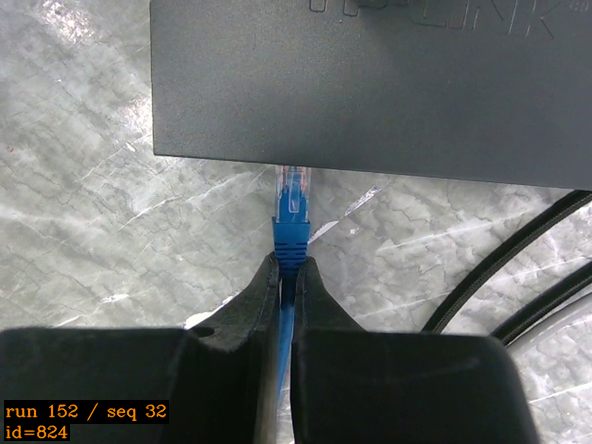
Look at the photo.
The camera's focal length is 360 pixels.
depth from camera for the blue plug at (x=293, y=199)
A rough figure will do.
Somewhere near 5 inches.
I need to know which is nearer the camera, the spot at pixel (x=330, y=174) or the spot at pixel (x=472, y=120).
The spot at pixel (x=472, y=120) is nearer the lens.
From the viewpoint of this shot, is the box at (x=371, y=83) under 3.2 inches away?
No.
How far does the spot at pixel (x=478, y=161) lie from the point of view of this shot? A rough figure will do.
It's roughly 4 inches from the lens.
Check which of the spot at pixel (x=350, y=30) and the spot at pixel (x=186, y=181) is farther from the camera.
The spot at pixel (x=186, y=181) is the more distant one.
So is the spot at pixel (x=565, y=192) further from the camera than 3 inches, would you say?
Yes.
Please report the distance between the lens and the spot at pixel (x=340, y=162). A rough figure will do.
About 4 inches from the camera.
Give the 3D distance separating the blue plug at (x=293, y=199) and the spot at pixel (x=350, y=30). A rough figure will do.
Approximately 2 inches.
